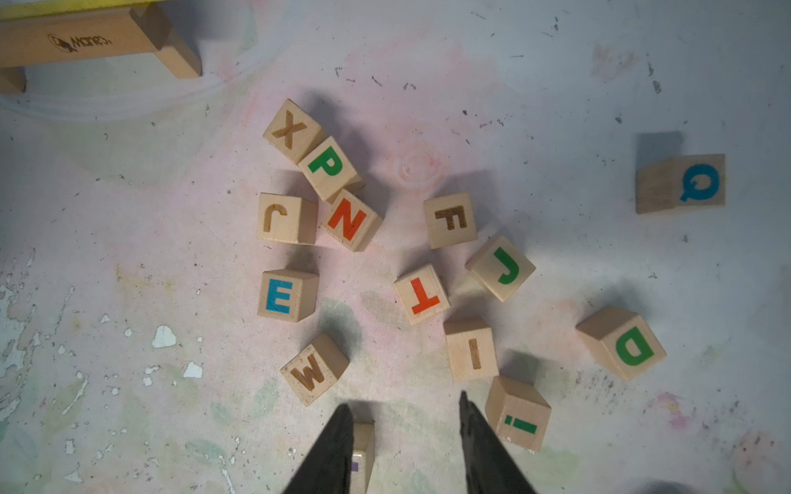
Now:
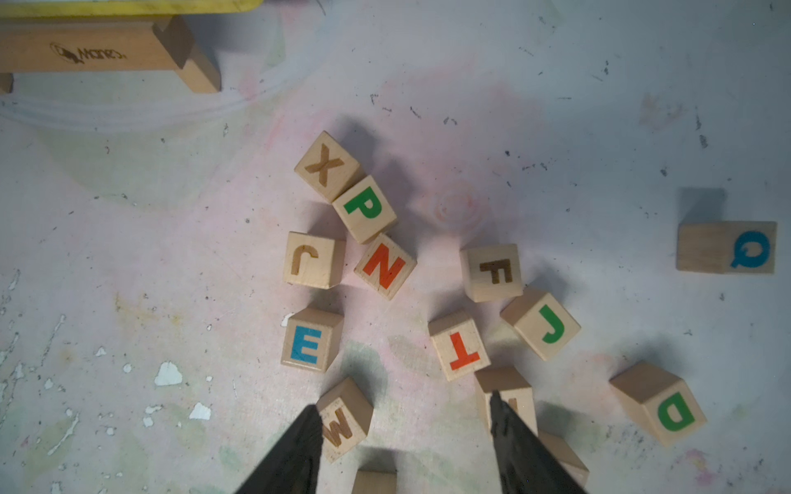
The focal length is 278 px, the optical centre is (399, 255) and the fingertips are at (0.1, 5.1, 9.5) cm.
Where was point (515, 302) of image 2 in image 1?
[477, 253]
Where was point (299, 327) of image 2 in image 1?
[272, 280]
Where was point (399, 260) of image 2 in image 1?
[361, 213]
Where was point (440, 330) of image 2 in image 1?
[401, 278]
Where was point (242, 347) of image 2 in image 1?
[228, 308]
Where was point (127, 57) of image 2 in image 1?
[112, 43]
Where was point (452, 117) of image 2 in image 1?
[411, 82]
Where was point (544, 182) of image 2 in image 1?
[501, 138]
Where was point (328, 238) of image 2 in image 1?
[295, 197]
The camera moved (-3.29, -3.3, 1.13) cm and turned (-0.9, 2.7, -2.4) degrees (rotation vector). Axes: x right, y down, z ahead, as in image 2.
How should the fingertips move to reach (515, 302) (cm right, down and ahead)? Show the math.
Match in image 1: (477, 253)
Lens distortion: small
With the camera's turn undone = (477, 253) rotated by (0.9, -2.7, 2.4) degrees = (463, 252)
Disparity in x = 463 − 515 = -52 px
Pixels from centre = 463 − 399 = 64 px
Depth = (focal length × move right − pixels from centre × move ahead) / disparity = (278 × (-3.29) − 64 × 1.13) / (-52) = (-914.62 − 72.32) / (-52) = -986.94 / (-52) = 19.0 cm
Right of the camera ≈ 7.9 cm
Down from the camera ≈ 3.0 cm
Offset = (right, down, depth) − fingertips = (7.9, 3.0, 19.0) − (0.1, 5.1, 9.5) = (7.8, -2.1, 9.5) cm
Is that point where the fingertips would close? no
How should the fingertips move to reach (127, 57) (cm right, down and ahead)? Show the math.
Match in image 1: (112, 43)
Lens distortion: small
With the camera's turn undone = (112, 43) rotated by (0.9, -2.7, 2.4) degrees = (90, 12)
Disparity in y = 12 − 57 = -45 px
Pixels from centre = 12 − 255 = -243 px
Depth = (focal length × move down − pixels from centre × move ahead) / disparity = (278 × (-3.3) − (-243) × 1.13) / (-45) = (-917.4 − (-274.59)) / (-45) = -642.81 / (-45) = 14.3 cm
Right of the camera ≈ -14.0 cm
Down from the camera ≈ -9.5 cm
Offset = (right, down, depth) − fingertips = (-14.0, -9.5, 14.3) − (0.1, 5.1, 9.5) = (-14.1, -14.6, 4.8) cm
Is that point where the fingertips would close? no
